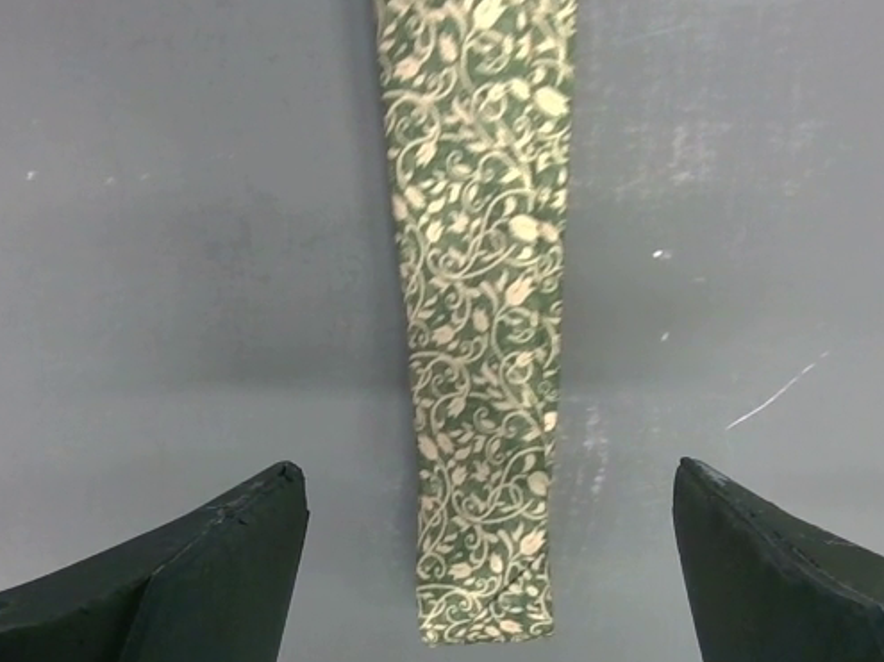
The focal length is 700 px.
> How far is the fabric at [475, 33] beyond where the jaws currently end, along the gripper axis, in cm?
6.4 cm from the fingertips.
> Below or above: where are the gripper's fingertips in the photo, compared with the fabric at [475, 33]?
In the photo, the gripper's fingertips are below the fabric at [475, 33].
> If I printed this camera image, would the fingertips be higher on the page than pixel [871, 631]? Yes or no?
Yes.
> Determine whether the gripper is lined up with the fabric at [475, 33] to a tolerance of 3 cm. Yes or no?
No.
